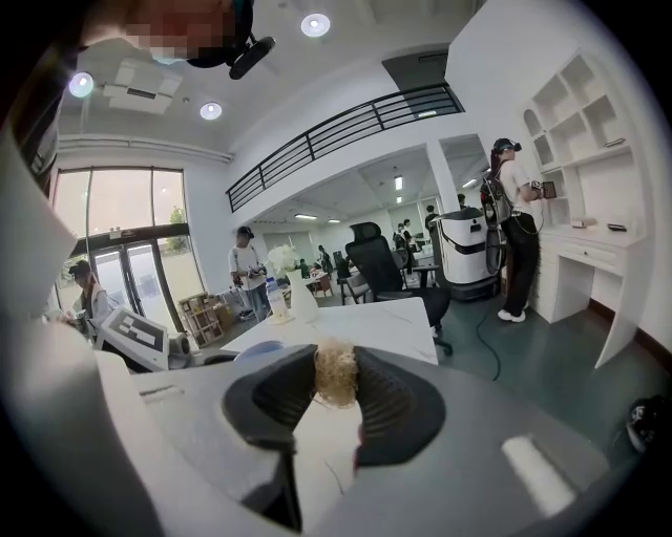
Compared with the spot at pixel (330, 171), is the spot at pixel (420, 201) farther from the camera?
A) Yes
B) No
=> A
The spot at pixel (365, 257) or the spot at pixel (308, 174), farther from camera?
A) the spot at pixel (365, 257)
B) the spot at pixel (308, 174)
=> B
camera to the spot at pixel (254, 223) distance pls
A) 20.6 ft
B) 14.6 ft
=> B
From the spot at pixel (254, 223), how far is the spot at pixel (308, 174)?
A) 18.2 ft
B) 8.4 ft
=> B
